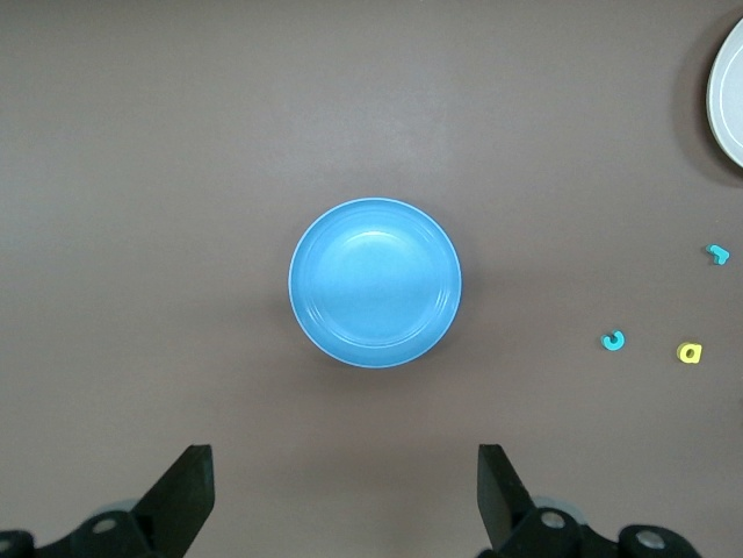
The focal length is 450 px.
fingertip-to-blue plate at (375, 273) displacement (centimetres; use signs: + is left and down and forward)	-1.0, -4.2, 36.6
